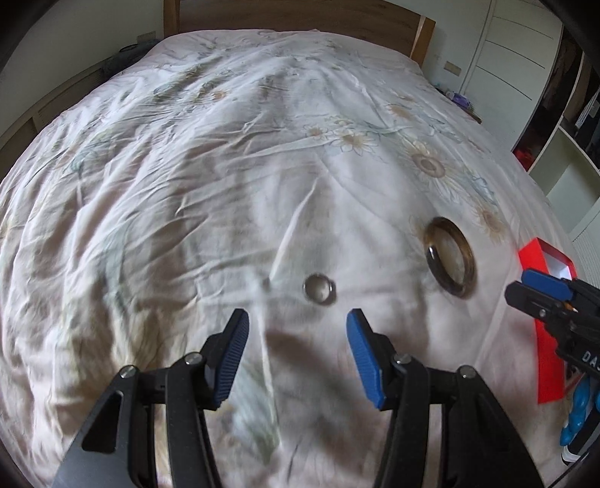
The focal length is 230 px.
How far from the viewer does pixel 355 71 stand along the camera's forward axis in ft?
1.952

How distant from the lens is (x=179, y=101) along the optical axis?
1.012 ft

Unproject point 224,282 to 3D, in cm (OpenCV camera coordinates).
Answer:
(-4.9, 2.5, 14.6)

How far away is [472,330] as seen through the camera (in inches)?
6.09

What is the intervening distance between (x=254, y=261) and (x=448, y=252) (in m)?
0.177

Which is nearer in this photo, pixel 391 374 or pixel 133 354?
pixel 391 374

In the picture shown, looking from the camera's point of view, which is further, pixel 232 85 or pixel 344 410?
pixel 232 85

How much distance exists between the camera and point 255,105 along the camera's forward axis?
267 mm

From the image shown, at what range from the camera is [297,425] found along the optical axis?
4.15 inches

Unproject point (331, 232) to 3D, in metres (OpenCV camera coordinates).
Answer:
(0.025, -0.009, 0.180)

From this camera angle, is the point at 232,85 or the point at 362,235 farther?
the point at 232,85

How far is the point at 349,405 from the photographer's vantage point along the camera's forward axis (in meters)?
0.114

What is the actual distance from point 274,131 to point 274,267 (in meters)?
0.168

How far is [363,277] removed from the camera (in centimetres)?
16.2

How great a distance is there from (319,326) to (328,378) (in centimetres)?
3.4

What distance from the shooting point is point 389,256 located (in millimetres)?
173
